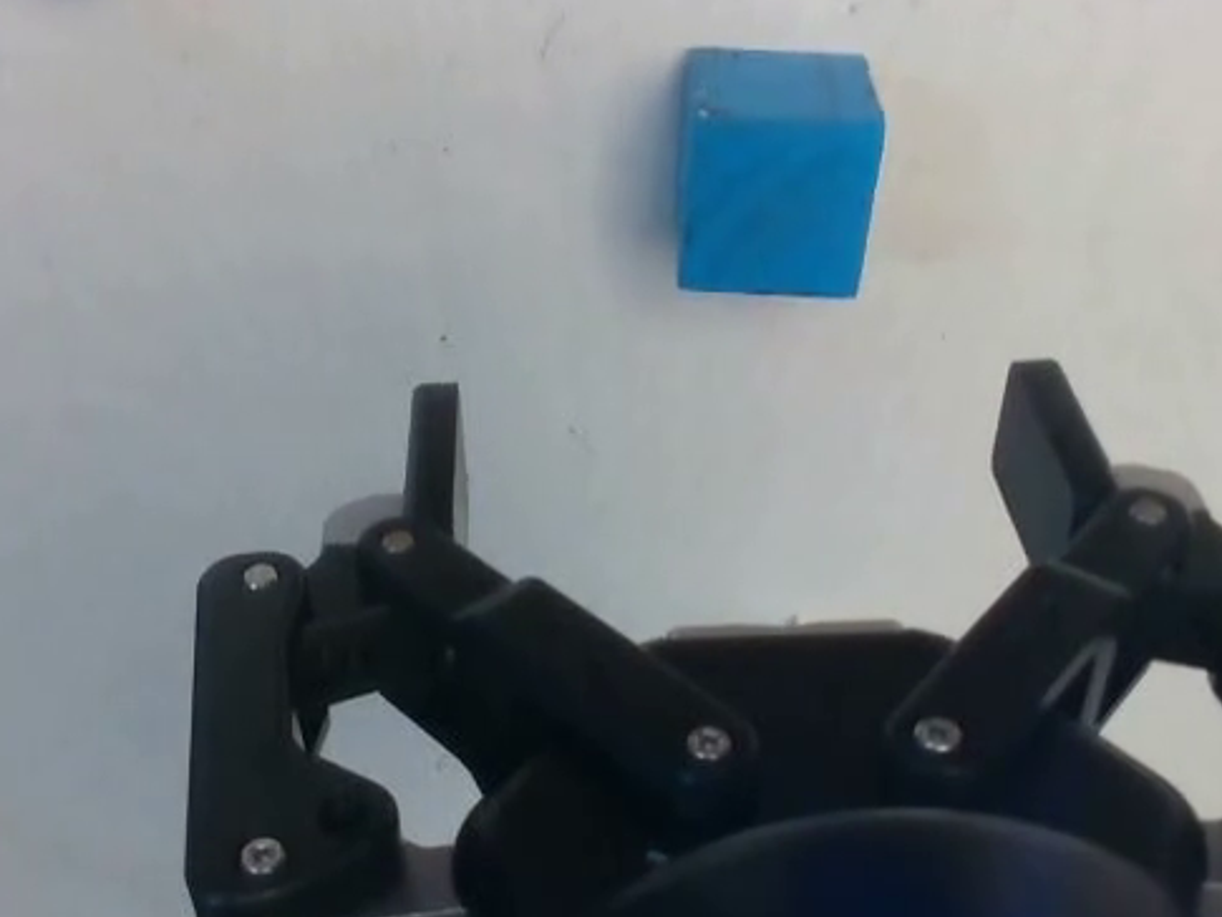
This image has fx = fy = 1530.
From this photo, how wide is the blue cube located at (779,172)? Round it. 5 cm
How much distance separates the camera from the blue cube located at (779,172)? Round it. 39 cm
